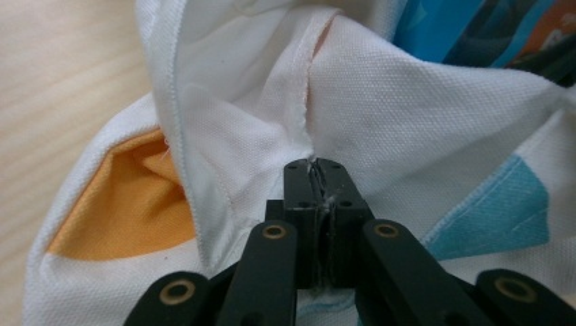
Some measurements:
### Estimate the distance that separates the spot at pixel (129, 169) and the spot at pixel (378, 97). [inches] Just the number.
3.4

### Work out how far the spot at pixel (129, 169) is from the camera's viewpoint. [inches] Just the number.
4.0

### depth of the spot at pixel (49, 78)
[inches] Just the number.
5.5

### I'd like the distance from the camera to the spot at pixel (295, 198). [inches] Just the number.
3.2

